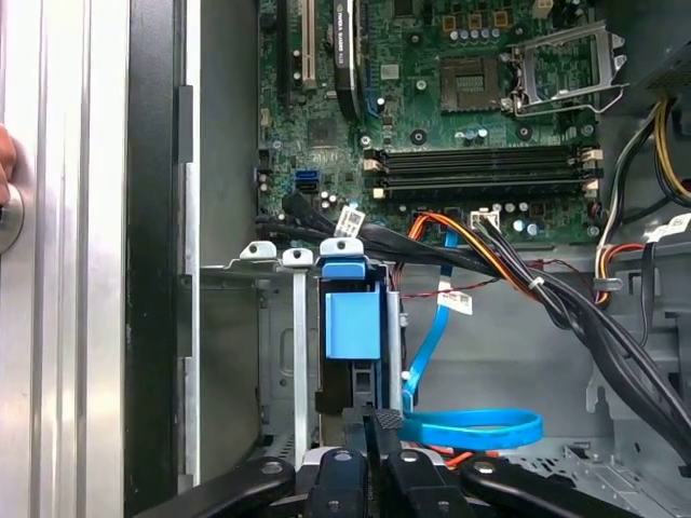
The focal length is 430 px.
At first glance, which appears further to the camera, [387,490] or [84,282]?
[84,282]

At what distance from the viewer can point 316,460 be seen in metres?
0.115

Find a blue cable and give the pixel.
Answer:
(470, 428)

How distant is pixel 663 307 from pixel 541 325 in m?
0.089

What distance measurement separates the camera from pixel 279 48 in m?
0.323

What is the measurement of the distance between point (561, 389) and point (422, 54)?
0.266 meters

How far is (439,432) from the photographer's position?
0.159 m

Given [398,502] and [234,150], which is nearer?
[398,502]

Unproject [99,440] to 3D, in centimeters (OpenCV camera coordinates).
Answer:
(-19.7, 14.3, 34.3)

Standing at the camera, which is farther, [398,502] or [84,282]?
[84,282]

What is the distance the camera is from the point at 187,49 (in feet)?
0.563

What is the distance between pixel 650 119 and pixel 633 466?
22.9cm

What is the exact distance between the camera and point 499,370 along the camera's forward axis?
31.5 cm

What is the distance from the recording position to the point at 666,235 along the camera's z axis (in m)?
0.224

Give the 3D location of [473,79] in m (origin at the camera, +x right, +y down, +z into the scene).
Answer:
(0.095, -0.135, 0.310)

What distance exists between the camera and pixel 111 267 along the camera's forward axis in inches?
13.85

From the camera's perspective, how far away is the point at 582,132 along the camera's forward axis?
0.983ft

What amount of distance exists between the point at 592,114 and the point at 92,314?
413 mm
